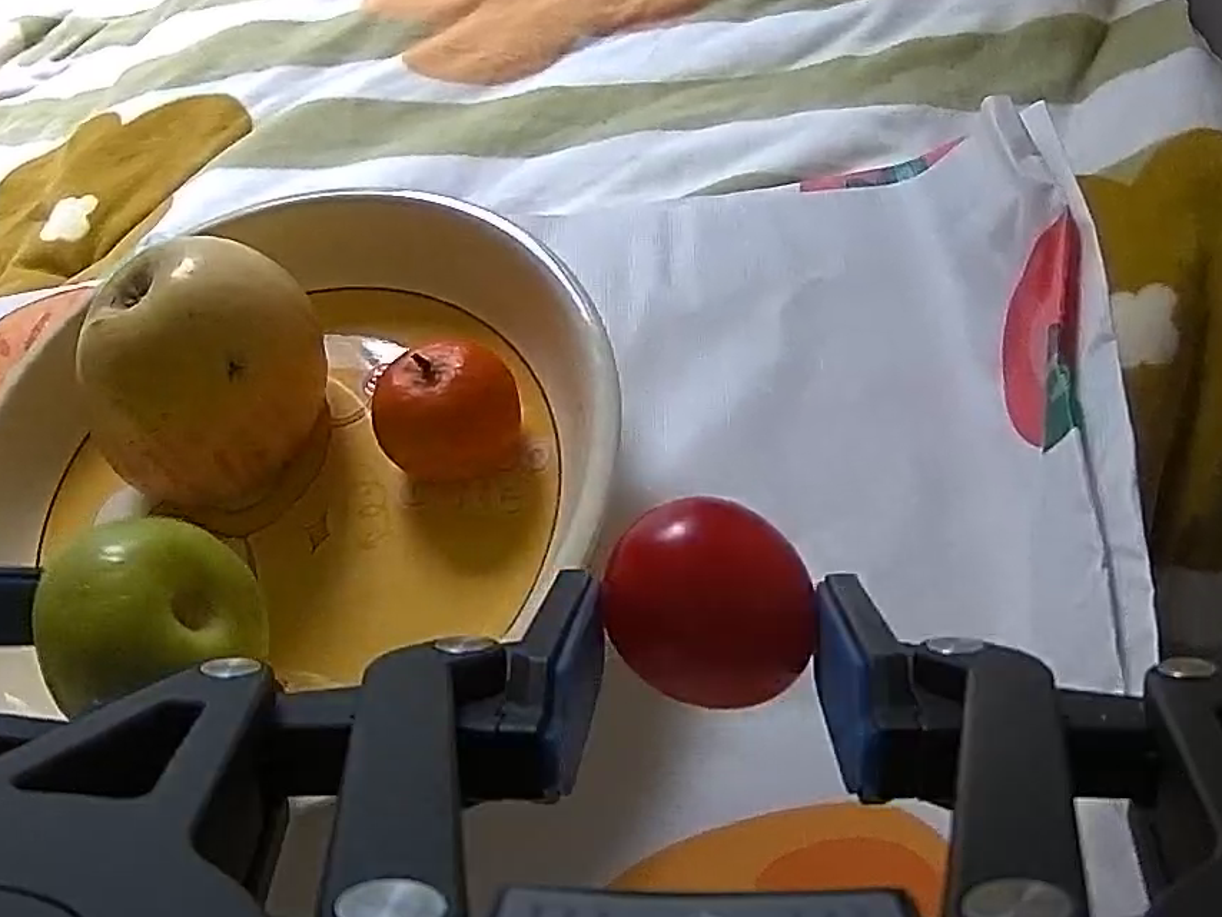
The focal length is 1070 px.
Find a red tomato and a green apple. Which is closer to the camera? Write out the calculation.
Red tomato: at (704, 592), depth ≈ 13.1 cm
Green apple: at (140, 600), depth ≈ 19.0 cm
Comparison: 13.1 < 19.0
Answer: red tomato
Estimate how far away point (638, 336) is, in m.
0.31
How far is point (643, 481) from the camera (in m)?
0.28
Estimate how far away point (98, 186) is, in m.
0.72
